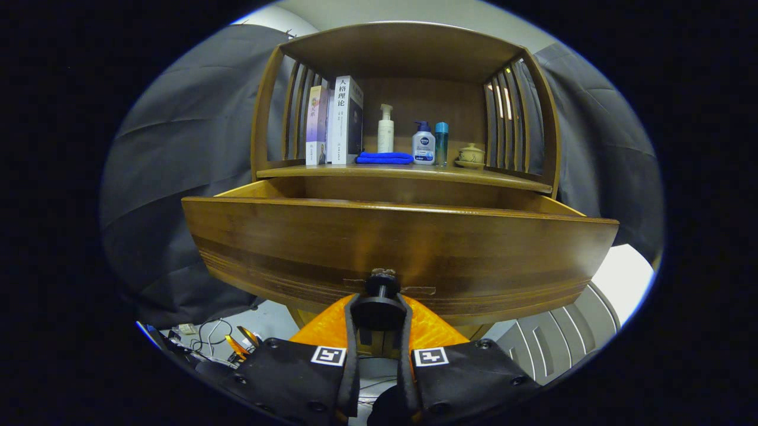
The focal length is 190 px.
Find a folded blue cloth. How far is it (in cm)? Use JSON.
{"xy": [384, 158], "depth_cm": 44.5}
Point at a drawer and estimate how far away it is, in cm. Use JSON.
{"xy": [403, 242], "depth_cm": 12.8}
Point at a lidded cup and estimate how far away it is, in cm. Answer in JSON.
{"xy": [471, 155], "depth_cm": 46.5}
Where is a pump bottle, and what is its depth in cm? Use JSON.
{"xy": [386, 129], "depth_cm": 46.5}
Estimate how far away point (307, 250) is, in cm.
13.9
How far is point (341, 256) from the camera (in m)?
0.14
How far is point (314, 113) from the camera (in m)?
0.37
